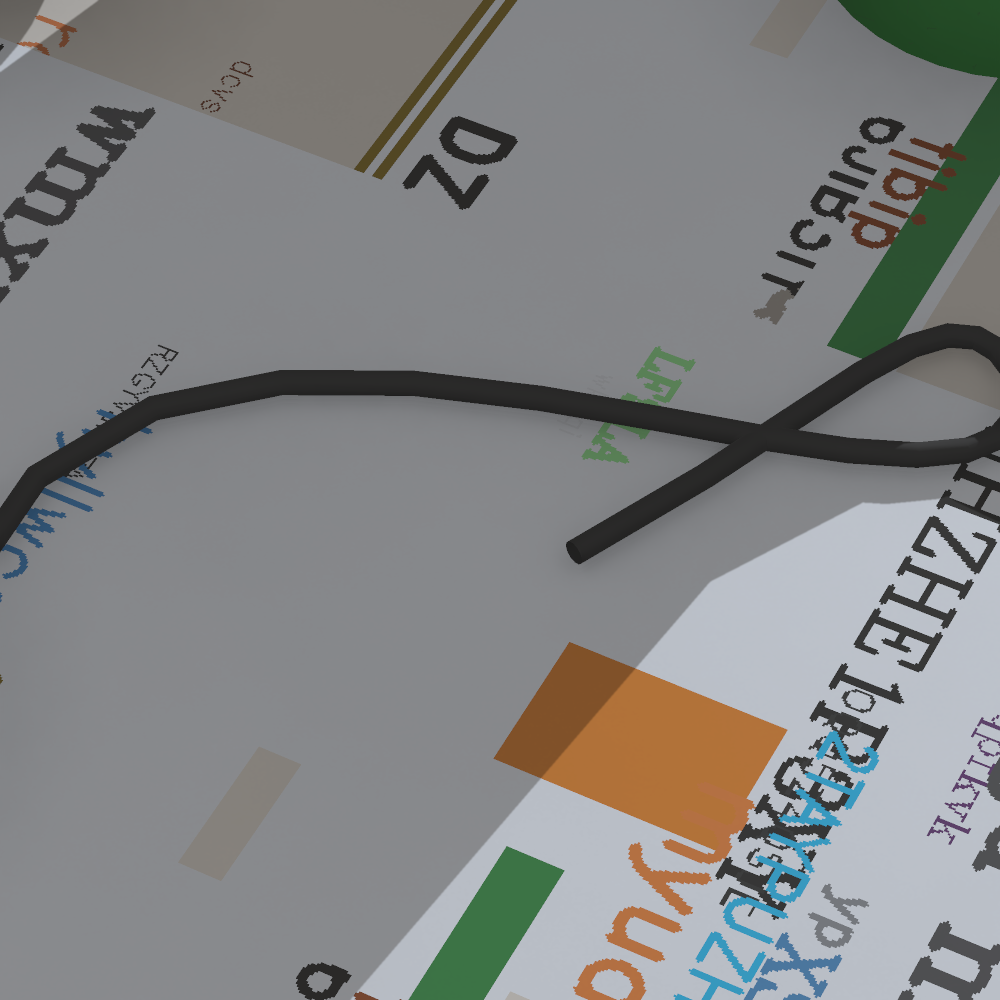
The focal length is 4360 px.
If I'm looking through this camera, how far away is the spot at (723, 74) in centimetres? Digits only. 91.3
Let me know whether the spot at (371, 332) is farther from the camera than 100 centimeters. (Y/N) N
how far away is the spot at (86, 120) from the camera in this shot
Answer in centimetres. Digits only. 90.4
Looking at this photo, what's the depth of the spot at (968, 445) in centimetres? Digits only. 83.9
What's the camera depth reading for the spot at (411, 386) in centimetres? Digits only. 85.0
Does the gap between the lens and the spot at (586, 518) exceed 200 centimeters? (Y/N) N
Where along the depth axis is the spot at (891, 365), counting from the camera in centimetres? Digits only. 85.5
